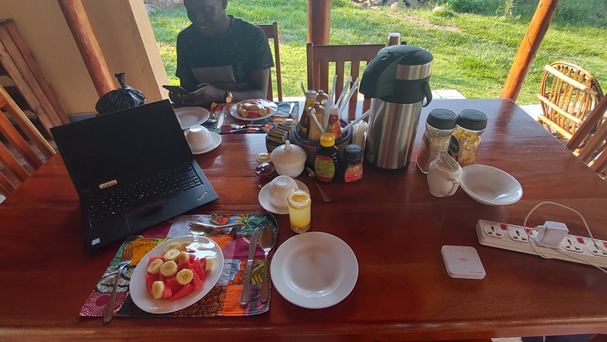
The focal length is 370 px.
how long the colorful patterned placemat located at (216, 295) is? About 15.3 inches
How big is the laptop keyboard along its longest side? About 11.2 inches
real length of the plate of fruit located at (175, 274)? About 7.7 inches
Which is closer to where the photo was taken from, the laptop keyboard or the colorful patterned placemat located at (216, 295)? The colorful patterned placemat
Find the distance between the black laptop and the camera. About 37.8 inches
